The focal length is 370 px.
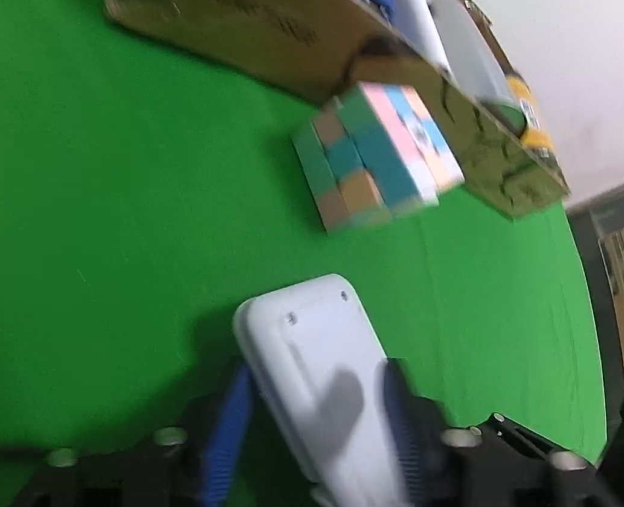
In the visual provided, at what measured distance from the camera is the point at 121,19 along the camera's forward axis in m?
0.137

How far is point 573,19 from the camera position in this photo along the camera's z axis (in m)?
0.823

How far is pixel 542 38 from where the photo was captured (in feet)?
3.061

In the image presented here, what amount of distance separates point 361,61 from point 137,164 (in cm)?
12.3

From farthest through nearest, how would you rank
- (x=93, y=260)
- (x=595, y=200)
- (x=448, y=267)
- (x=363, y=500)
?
(x=595, y=200)
(x=448, y=267)
(x=93, y=260)
(x=363, y=500)

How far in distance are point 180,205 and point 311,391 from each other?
0.300ft

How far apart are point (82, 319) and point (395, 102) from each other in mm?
161

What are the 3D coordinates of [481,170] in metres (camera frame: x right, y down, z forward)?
(0.138, -0.069, 0.278)

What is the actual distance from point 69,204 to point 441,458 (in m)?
0.144

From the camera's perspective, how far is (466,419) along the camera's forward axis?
0.693 ft

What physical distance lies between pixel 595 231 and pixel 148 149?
2710mm

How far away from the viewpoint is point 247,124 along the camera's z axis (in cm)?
18.2

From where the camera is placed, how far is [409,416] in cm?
8.9

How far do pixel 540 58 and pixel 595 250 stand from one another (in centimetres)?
159.1

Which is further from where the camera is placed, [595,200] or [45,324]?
[595,200]

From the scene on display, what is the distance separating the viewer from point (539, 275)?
1.312ft

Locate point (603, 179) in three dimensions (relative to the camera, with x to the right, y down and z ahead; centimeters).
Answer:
(181.1, -47.8, 175.7)

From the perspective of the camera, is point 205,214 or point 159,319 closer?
point 159,319

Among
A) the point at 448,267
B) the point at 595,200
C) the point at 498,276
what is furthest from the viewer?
the point at 595,200

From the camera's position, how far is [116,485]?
0.061 m

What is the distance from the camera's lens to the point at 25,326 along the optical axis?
0.094 m

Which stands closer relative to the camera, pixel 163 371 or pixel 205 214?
pixel 163 371

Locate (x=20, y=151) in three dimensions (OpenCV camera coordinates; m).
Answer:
(-0.113, -0.040, 0.107)
